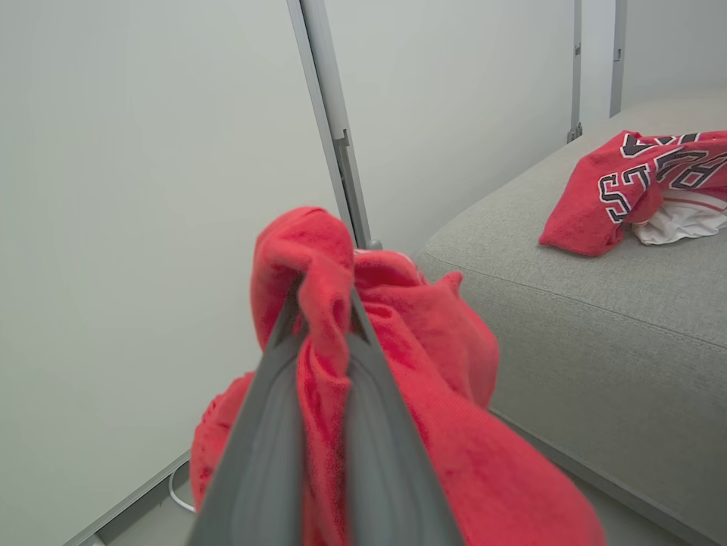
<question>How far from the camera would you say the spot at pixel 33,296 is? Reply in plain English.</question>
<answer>45.3 centimetres from the camera.</answer>
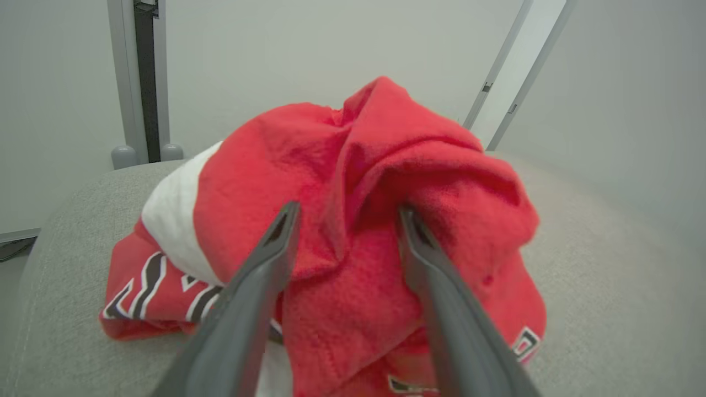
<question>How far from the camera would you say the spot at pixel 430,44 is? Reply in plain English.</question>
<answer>76.6 centimetres from the camera.</answer>
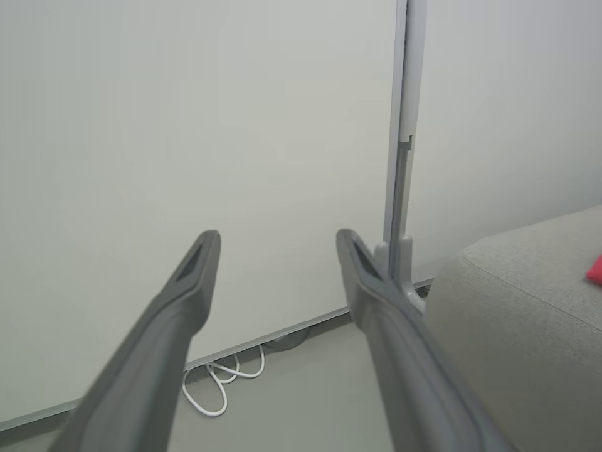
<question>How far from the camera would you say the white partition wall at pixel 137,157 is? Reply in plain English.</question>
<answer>49.2 centimetres from the camera.</answer>
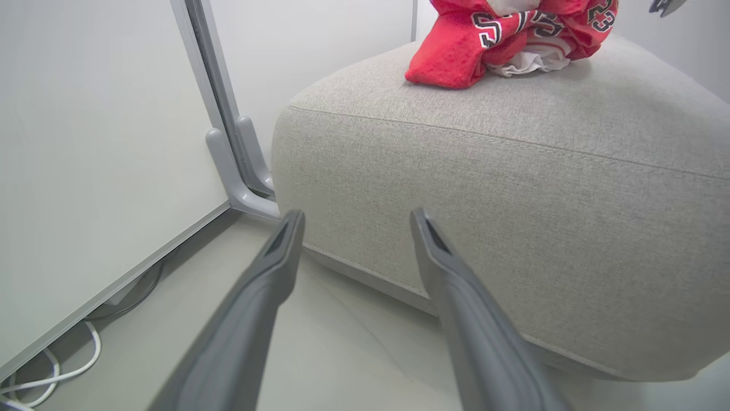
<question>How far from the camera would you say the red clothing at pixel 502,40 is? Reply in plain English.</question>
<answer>27.8 centimetres from the camera.</answer>
